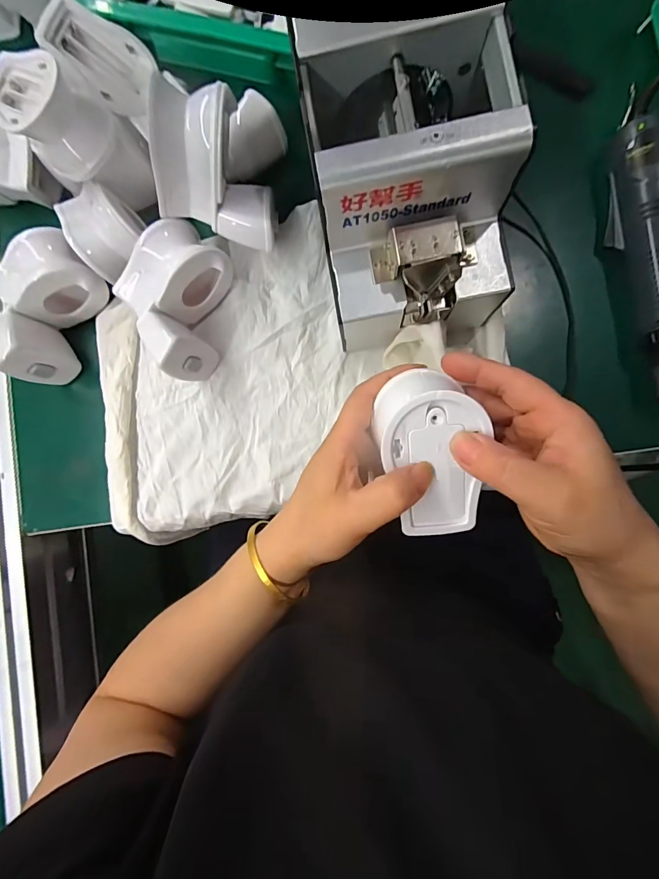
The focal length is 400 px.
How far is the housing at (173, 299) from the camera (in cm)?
34.8
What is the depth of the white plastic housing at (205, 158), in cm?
32.5
